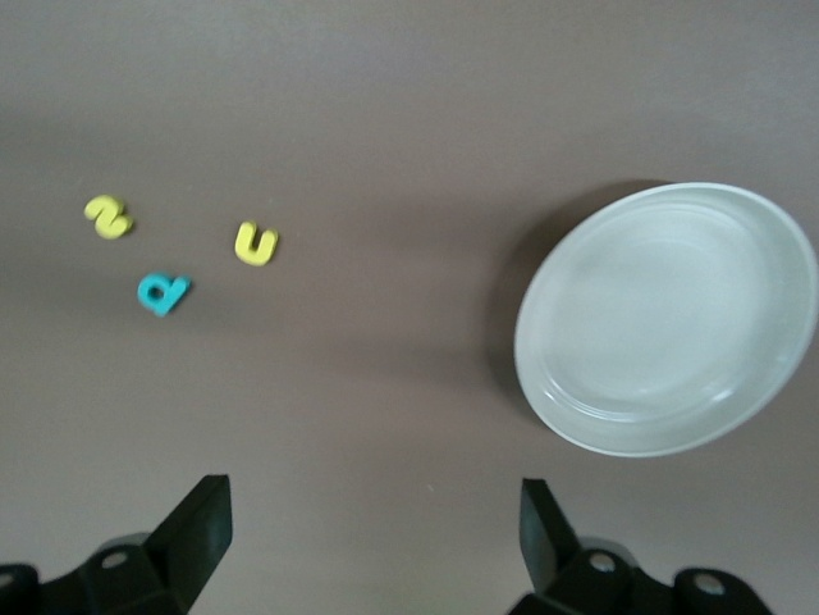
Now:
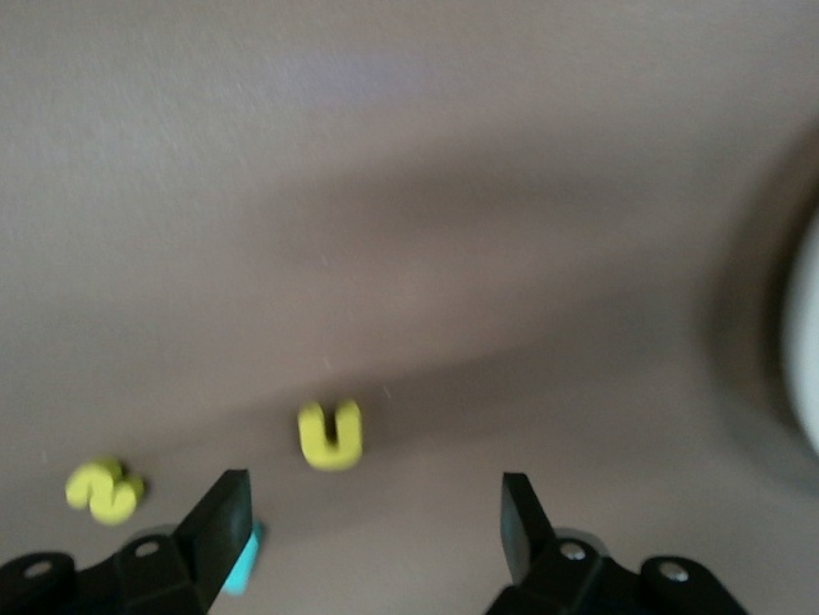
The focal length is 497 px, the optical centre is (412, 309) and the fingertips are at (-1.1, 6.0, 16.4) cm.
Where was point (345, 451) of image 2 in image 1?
[260, 254]
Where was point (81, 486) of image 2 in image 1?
[97, 207]
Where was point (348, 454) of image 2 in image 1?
[261, 257]
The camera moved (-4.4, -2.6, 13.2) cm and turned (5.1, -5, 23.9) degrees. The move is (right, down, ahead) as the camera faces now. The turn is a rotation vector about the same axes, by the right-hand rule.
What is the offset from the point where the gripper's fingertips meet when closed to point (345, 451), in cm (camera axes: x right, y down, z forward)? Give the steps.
Same point in image 1: (260, 254)
Lens distortion: small
With the camera's turn undone = (260, 254) rotated by (-5.1, 5, -23.9) degrees = (305, 354)
Parallax in y = 354 - 451 = -97 px
Pixels from centre = 354 - 309 = 45 px
Depth = (focal length * move down - pixels from centre * move ahead) / parallax = (497 * (-2.6) - 45 * 13.2) / (-97) = (-1292.2 - 594) / (-97) = -1886.2 / (-97) = 19.4 cm
Right of the camera = (x - centre x) * depth / focal length = (345 - 412) * 19.4 / 497 = -2.6 cm
Down from the camera = (y - centre y) * depth / focal length = (451 - 309) * 19.4 / 497 = 5.5 cm
From the fingertips = (right, down, depth) - fingertips = (-2.6, 5.5, 19.4) - (-1.1, 6.0, 16.4) = (-1.5, -0.5, 3.0) cm
Between the fingers? no
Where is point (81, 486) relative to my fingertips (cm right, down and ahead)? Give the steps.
Same point in image 1: (97, 207)
Lens distortion: small
With the camera's turn undone = (97, 207) rotated by (-5.1, 5, -23.9) degrees = (150, 375)
Parallax in y = 375 - 486 = -111 px
Pixels from centre = 375 - 309 = 66 px
Depth = (focal length * move down - pixels from centre * move ahead) / parallax = (497 * (-2.6) - 66 * 13.2) / (-111) = (-1292.2 - 871.2) / (-111) = -2163.4 / (-111) = 19.5 cm
Right of the camera ≈ -13.2 cm
Down from the camera ≈ 7.0 cm
From the fingertips = (right, down, depth) - fingertips = (-13.2, 7.0, 19.5) - (-1.1, 6.0, 16.4) = (-12.1, 1.0, 3.1) cm
Between the fingers? no
